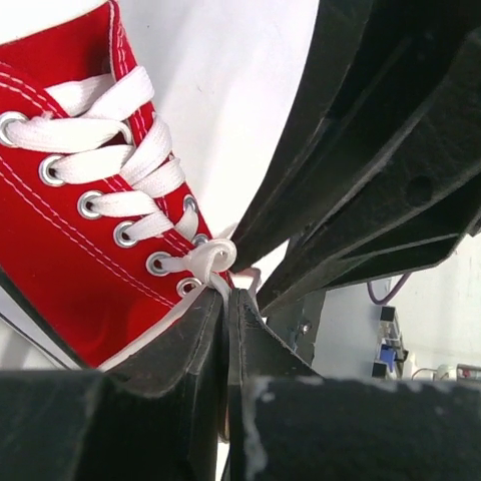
> how far is the shoe at (3, 129) away from the gripper tips
8.4 centimetres.
